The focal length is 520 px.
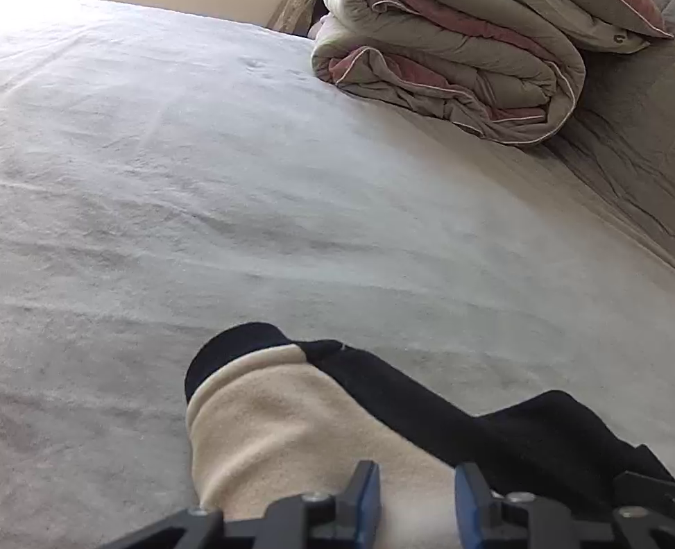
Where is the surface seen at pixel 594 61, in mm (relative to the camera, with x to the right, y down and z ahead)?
(544, -498, 989)

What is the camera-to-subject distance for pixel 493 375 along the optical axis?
302 millimetres

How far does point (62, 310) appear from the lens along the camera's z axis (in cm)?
23.3

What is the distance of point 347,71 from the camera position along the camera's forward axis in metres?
0.837

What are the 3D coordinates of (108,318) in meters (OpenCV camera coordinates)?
(-0.114, 0.018, 0.240)

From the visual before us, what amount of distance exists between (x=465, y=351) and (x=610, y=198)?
668 mm

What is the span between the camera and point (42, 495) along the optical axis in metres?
0.153

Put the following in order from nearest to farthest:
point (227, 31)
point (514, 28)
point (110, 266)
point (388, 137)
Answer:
point (110, 266)
point (388, 137)
point (514, 28)
point (227, 31)

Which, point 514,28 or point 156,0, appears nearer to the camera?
point 514,28

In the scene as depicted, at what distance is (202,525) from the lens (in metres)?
0.088

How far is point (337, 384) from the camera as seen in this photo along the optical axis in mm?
180

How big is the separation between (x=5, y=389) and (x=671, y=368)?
1.623 ft

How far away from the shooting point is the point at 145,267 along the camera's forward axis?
0.932 ft

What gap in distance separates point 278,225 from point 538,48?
745 millimetres

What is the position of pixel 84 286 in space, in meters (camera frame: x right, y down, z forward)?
(-0.135, 0.002, 0.255)

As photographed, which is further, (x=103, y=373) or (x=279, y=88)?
(x=279, y=88)

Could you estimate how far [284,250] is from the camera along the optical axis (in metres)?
0.349

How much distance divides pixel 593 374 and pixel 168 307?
0.294 m

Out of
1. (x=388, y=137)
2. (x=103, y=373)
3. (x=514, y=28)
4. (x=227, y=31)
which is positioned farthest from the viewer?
(x=227, y=31)

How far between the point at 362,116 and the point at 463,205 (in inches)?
10.33

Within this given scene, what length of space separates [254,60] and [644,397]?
0.782 m

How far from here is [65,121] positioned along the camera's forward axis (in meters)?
0.417

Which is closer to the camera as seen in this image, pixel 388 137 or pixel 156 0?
pixel 388 137
